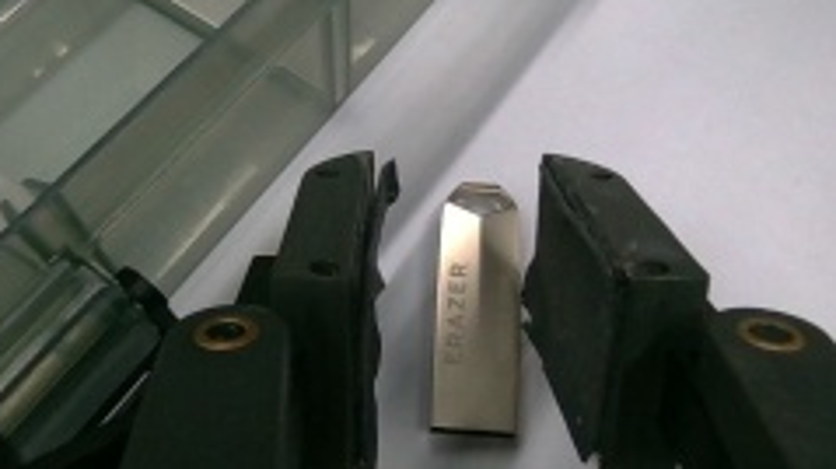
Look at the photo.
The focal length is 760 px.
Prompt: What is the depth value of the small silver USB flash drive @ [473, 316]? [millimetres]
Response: 109

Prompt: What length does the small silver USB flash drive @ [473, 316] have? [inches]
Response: 1.5

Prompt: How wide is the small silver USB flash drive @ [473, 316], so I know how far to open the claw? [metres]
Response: 0.012

